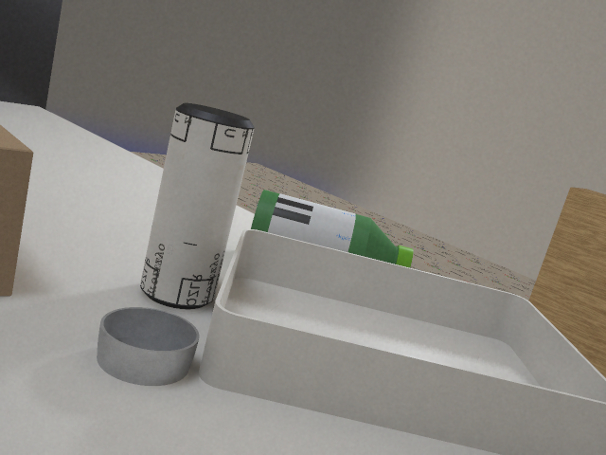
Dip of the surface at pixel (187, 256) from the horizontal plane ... 90°
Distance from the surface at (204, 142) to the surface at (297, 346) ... 14 cm
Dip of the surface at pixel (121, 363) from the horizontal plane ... 86°
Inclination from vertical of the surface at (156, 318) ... 2°
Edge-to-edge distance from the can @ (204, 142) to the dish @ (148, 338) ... 5 cm
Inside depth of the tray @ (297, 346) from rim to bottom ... 4 cm
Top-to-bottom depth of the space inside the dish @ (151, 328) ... 2 cm
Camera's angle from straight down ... 76°
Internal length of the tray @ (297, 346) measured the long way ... 24 cm
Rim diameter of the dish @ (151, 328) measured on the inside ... 5 cm
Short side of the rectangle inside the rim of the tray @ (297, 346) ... 18 cm
